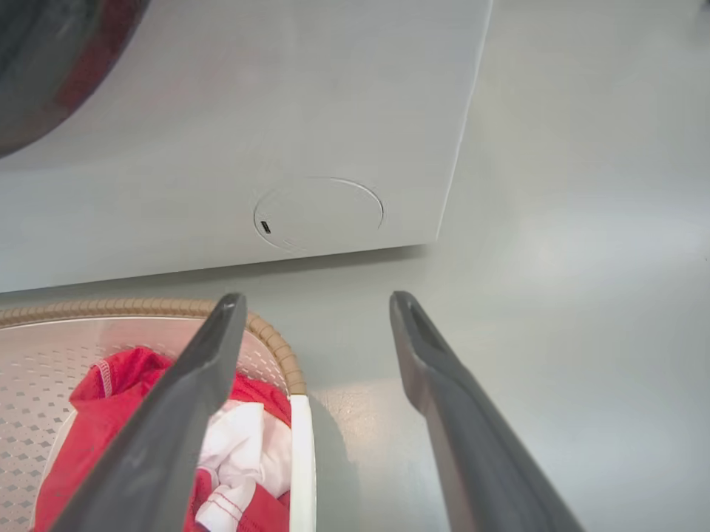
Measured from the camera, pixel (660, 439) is 27.4 cm away.
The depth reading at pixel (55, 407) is 27.0 cm.
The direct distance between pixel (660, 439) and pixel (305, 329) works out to 29.8 cm.
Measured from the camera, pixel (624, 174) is 42.4 cm away.
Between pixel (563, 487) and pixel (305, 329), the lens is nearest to pixel (563, 487).
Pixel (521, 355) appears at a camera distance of 31.9 cm.
